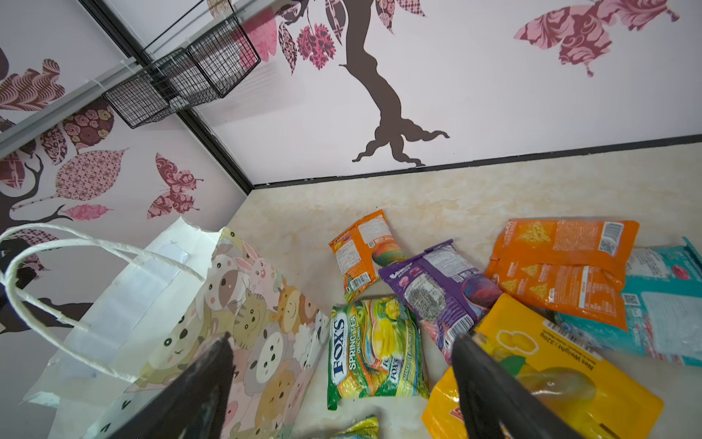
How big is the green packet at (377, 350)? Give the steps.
Actual span ≈ 13.6 cm
Edges: (329, 357), (421, 345)
Span in pixels = sqrt((421 - 329)^2 + (357 - 345)^2) = 93 px
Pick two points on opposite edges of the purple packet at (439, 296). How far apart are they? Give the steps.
Actual span ≈ 11.0 cm
Edges: (416, 315), (476, 268)
Span in pixels = sqrt((476 - 416)^2 + (315 - 268)^2) = 76 px
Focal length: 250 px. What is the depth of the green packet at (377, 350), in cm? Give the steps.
Distance = focal length * actual span / span in pixels = 250 * 13.6 / 93 = 36.6 cm
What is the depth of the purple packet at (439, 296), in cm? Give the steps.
Distance = focal length * actual span / span in pixels = 250 * 11.0 / 76 = 36.2 cm
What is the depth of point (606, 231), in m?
0.30
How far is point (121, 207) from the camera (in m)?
0.64
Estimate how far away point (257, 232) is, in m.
0.71
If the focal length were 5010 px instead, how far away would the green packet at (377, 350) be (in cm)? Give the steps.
Distance = focal length * actual span / span in pixels = 5010 * 13.6 / 93 = 732.6 cm
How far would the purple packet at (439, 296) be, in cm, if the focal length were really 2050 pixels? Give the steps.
Distance = focal length * actual span / span in pixels = 2050 * 11.0 / 76 = 296.7 cm
